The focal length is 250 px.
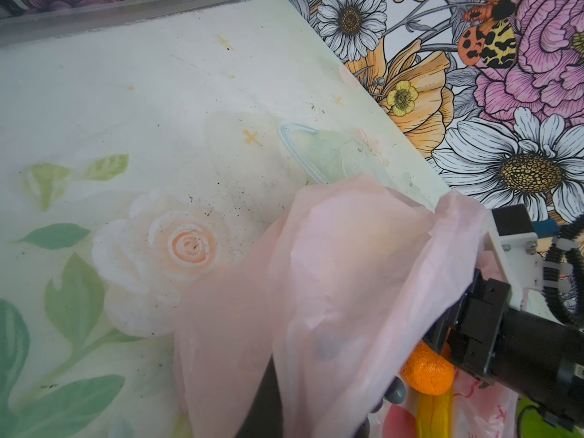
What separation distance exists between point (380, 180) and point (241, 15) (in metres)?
0.31

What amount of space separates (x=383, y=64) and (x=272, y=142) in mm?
330

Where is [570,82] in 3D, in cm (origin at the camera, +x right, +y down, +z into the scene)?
(44.6, -20.4, 36.8)

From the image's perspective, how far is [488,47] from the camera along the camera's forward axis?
382mm

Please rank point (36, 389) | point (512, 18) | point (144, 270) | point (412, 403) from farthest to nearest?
point (512, 18) → point (412, 403) → point (144, 270) → point (36, 389)

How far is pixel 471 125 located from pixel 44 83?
23.81 inches

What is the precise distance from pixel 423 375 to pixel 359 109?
39.6 centimetres

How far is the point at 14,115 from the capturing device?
6.55 inches

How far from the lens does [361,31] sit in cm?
44.3

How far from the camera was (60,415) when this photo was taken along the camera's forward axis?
0.13 meters

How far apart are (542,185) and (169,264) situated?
2.198ft

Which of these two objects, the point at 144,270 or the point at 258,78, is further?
the point at 258,78

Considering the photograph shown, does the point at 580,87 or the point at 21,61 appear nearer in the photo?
the point at 21,61

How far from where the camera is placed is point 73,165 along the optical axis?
0.570ft

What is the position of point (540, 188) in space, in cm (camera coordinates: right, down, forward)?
(50.9, -5.7, 47.9)

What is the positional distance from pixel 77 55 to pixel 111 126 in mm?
66

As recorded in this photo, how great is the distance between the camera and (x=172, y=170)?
20.9cm

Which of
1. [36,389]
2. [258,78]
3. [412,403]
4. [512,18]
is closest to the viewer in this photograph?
[36,389]

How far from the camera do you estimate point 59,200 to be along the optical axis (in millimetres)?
163

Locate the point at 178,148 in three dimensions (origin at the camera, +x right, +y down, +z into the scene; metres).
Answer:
(-0.100, -0.059, 0.221)

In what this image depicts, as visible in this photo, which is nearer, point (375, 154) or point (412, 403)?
point (412, 403)

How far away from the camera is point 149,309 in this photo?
16.6 cm

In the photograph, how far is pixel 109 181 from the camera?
0.18 meters
